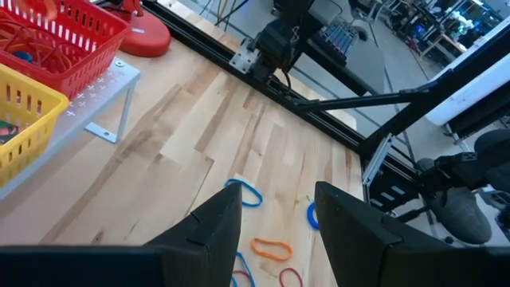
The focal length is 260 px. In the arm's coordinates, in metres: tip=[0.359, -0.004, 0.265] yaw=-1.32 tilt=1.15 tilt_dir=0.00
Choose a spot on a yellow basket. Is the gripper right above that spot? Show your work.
Yellow basket: pixel (33, 104)
Where the gripper would land: below the picture
Gap right in the picture: about -0.141 m
Gap up in the picture: about 0.087 m
Picture right, in the arm's axes = (cos(yaw), sin(yaw)) = (cos(-1.32), sin(-1.32)) = (0.248, -0.969)
Picture up, in the arm's axes = (-sin(yaw), cos(yaw)) = (0.969, 0.248)
Move = gap right * picture right + gap up * picture up = -0.141 * (0.248, -0.969) + 0.087 * (0.969, 0.248) = (0.049, 0.158) m
Goal = tip + move = (0.359, -0.004) + (0.049, 0.158) = (0.408, 0.154) m
Length of the move = sqrt(0.049^2 + 0.158^2) = 0.165 m
Lined up (within 0.02 m)? 0.165 >= 0.02, so no
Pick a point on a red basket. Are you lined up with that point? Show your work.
Red basket: pixel (85, 30)
Where the gripper would land: below the picture
Gap right in the picture: about -0.158 m
Gap up in the picture: about 0.211 m
Picture right, in the arm's axes = (cos(yaw), sin(yaw)) = (cos(-1.32), sin(-1.32)) = (0.248, -0.969)
Picture up, in the arm's axes = (-sin(yaw), cos(yaw)) = (0.969, 0.248)
Move = gap right * picture right + gap up * picture up = -0.158 * (0.248, -0.969) + 0.211 * (0.969, 0.248) = (0.165, 0.205) m
Goal = tip + move = (0.359, -0.004) + (0.165, 0.205) = (0.524, 0.201) m
Length of the move = sqrt(0.165^2 + 0.205^2) = 0.263 m
Lined up (within 0.02 m)? 0.263 >= 0.02, so no
